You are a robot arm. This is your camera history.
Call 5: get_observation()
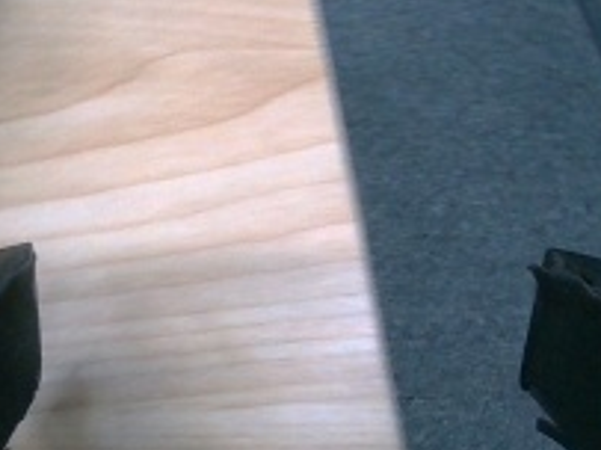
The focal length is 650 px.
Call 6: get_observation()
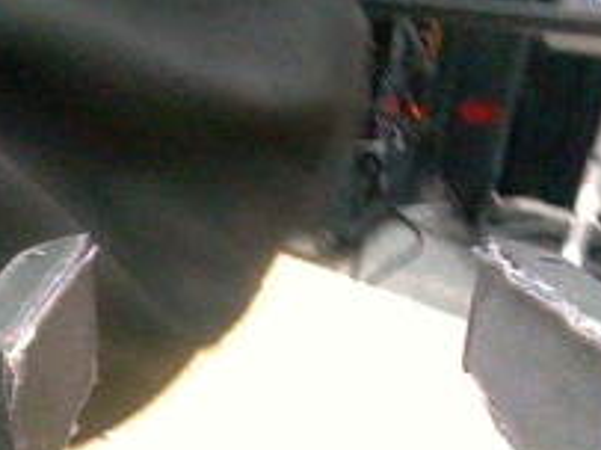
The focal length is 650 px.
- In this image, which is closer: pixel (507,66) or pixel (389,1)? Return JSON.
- {"estimate": "pixel (389,1)"}
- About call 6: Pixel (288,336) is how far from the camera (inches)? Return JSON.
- {"estimate_in": 23.4}
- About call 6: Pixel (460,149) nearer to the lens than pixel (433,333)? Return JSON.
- {"estimate": false}
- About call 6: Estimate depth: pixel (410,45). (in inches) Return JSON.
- {"estimate_in": 87.0}
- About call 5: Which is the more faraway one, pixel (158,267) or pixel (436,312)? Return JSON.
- {"estimate": "pixel (436,312)"}
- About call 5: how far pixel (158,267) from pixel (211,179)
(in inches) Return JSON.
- {"estimate_in": 1.0}
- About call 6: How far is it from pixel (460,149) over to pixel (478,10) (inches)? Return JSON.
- {"estimate_in": 37.7}
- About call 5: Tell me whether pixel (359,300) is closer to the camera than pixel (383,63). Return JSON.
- {"estimate": true}
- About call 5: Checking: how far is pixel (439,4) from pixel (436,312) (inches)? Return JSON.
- {"estimate_in": 24.1}
